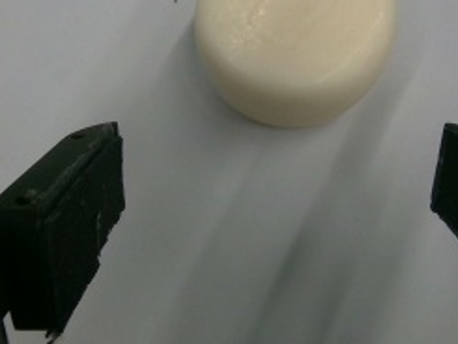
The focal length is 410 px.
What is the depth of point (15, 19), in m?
0.18
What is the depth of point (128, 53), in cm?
16.9
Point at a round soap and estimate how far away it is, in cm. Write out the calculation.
Location: (294, 21)
Opposite edges: (198, 1), (390, 49)
Size in the image = sqrt((390 - 198)^2 + (49 - 1)^2) = 198 px
True size: about 6.2 cm
Depth = focal length * true size / size in the image = 410 * 6.2 / 198 = 12.8 cm
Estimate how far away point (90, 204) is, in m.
0.08
